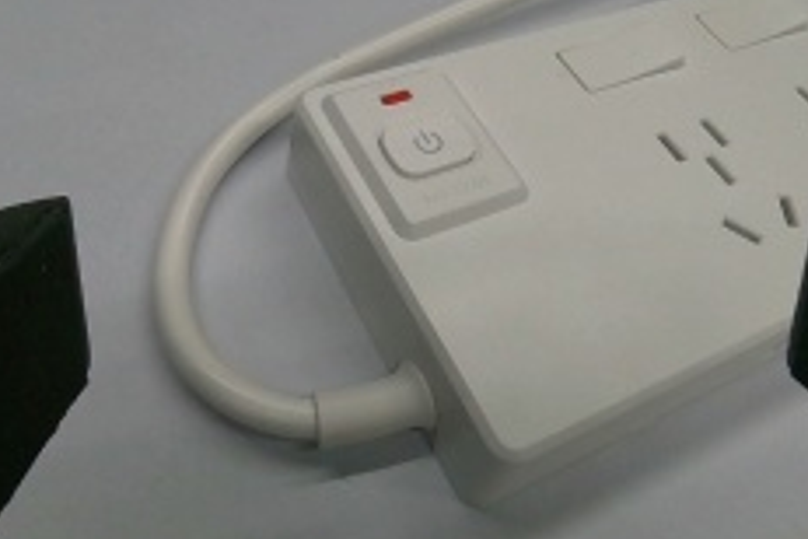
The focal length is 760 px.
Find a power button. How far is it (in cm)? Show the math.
Location: (428, 141)
Edge pixels: (387, 153), (469, 133)
Span in pixels = √((469 - 387)² + (153 - 133)²) = 84 px
Real span ≈ 1.8 cm
Depth = focal length · real span / span in pixels = 760 · 1.8 / 84 = 16.3 cm
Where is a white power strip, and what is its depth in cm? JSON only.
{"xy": [561, 180], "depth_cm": 15.6}
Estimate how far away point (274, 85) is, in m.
0.195
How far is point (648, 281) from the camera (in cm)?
14.4
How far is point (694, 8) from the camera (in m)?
0.196
